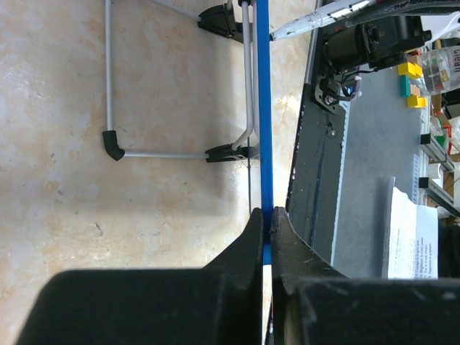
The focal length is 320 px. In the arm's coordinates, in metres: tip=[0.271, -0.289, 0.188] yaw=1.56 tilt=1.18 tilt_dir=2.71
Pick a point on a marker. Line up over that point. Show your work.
Marker: at (325, 17)
Spot straight below the gripper: (127, 215)
Gap right in the image ≈ 0.029 m
Gap up in the image ≈ 0.109 m
Image right, in the arm's axes = (cos(yaw), sin(yaw)) = (cos(1.56), sin(1.56)) = (0.011, 1.000)
Image up, in the arm's axes = (-sin(yaw), cos(yaw)) = (-1.000, 0.011)
Move = gap right × image right + gap up × image up = 0.029 × (0.011, 1.000) + 0.109 × (-1.000, 0.011) = (-0.109, 0.030) m
Target = tip + move = (0.271, -0.289) + (-0.109, 0.030) = (0.162, -0.259) m
Length of the move = √((-0.109)² + 0.030²) = 0.113 m
Lined up before the move (within 0.02 m)? 0.113 ≥ 0.02, so no
